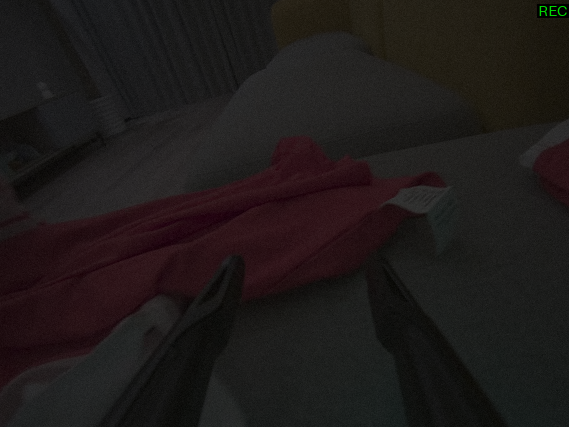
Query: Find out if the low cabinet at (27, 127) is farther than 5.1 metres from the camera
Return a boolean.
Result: False
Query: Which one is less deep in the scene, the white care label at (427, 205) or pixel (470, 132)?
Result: The white care label at (427, 205)
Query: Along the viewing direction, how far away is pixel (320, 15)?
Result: 2.333 metres
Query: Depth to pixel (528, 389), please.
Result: 0.100 metres
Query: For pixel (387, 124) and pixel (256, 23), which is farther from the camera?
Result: Pixel (256, 23)
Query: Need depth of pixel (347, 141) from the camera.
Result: 0.502 metres
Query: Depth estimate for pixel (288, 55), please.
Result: 1.745 metres
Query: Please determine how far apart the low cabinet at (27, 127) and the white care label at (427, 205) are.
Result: 2.973 metres
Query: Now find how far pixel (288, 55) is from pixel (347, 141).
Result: 1.460 metres
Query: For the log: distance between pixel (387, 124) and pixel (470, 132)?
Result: 0.145 metres
